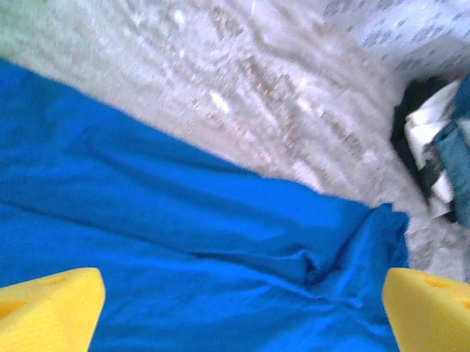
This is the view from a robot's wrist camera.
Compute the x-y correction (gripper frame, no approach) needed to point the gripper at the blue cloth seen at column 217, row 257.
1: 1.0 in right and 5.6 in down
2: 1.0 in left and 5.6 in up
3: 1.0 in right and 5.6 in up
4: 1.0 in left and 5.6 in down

4

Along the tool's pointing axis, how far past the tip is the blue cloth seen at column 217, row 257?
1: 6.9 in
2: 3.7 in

1

